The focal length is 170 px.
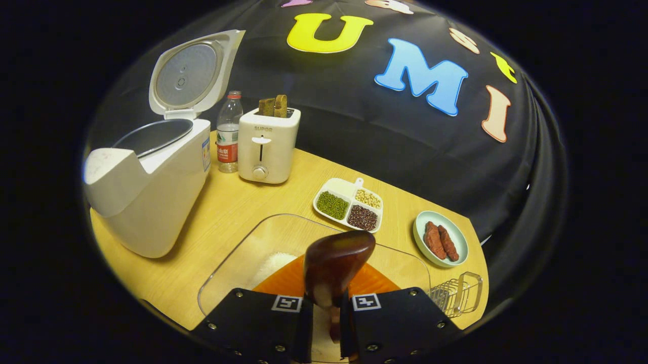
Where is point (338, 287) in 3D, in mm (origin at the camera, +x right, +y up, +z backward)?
(7, -58, -67)

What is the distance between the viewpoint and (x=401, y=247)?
30.0cm

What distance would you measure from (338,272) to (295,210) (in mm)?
271

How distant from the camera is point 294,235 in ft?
0.894

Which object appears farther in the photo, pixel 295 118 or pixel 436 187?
pixel 436 187

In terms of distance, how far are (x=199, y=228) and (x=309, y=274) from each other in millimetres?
264

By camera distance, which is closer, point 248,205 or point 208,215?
point 208,215

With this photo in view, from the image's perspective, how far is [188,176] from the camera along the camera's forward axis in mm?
191

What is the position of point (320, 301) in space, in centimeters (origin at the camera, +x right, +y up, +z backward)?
(-0.3, -7.7, -7.3)

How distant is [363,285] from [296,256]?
0.593ft

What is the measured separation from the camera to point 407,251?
0.965ft

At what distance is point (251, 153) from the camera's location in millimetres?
298

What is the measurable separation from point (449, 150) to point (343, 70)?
0.524 metres

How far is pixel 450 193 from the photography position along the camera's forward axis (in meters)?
0.570

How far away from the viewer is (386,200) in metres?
0.435

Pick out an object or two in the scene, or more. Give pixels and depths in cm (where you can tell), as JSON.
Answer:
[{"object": "clear slotted holder", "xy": [458, 292]}, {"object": "wooden table", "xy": [228, 207], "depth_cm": 27.8}, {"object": "dark wooden spoon", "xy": [336, 260], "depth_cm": 6.1}, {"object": "white toaster", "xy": [266, 144], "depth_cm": 29.0}, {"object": "water bottle", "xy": [229, 131]}, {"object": "clear container", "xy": [243, 258]}]

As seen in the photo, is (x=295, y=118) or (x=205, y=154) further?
(x=295, y=118)

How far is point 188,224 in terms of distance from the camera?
209 millimetres
